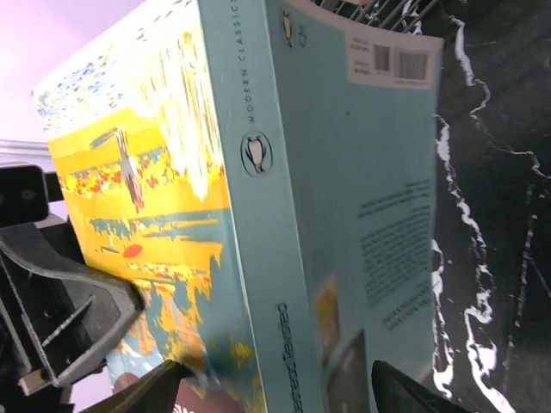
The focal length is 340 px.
**Compute the norm of the vector from point column 534, row 16 to point column 471, row 210. (in cm) Use a full sentence.**
The distance separating point column 534, row 16 and point column 471, row 210 is roughly 12.1 cm.

**Find the depth of point column 212, row 390. (in cm) Use a full sentence.**
The picture puts point column 212, row 390 at a depth of 10.5 cm.

**Is the camera more than 10 cm away from point column 534, row 16? Write 1 for yes and 0 for no.**
1

**which of point column 99, row 279 and point column 495, row 134 does the camera see from farther away
Use a full sentence.**
Of point column 99, row 279 and point column 495, row 134, the one sitting further away is point column 495, row 134.

**Work out which of point column 471, row 210 and point column 291, row 356 is closer to the camera. Use a full sentence.**
Of point column 291, row 356 and point column 471, row 210, the one nearer the lens is point column 291, row 356.

